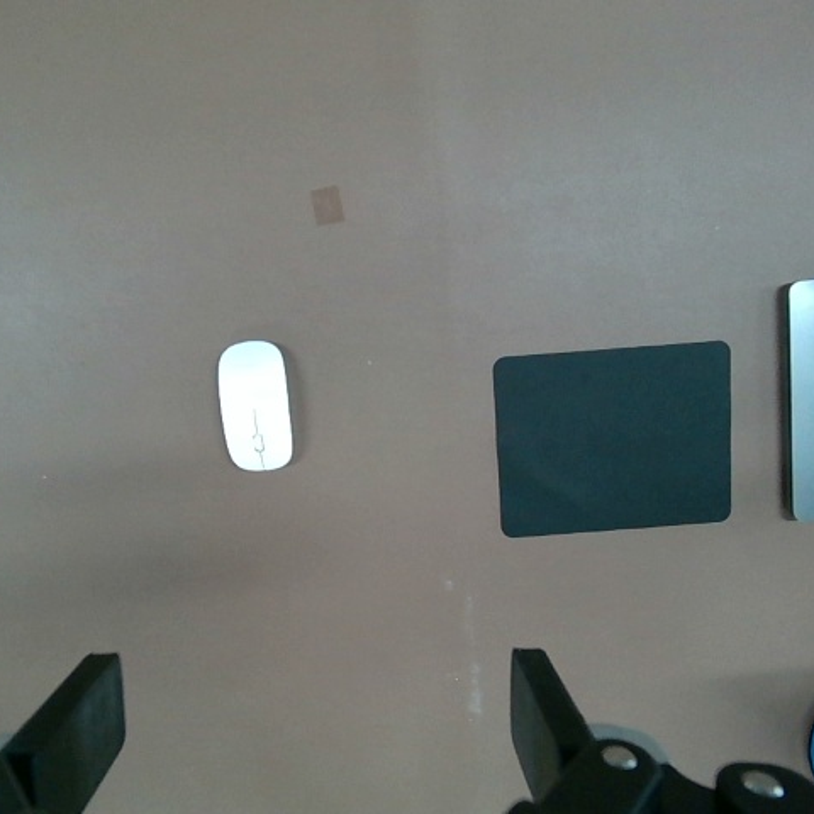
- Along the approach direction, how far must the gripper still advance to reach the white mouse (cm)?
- 41 cm
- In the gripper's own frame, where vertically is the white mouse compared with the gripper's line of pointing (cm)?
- 5 cm up
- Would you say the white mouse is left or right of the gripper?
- left
